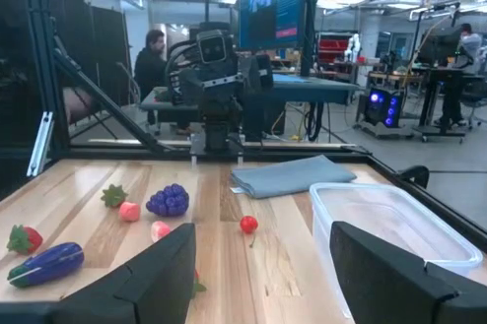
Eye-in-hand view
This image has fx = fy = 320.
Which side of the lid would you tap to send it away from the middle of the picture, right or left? left
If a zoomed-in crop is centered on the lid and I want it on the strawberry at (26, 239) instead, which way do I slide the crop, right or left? left
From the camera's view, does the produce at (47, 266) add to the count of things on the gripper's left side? yes
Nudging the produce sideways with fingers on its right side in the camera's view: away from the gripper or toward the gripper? away from the gripper
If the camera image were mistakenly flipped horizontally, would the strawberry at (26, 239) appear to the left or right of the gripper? right
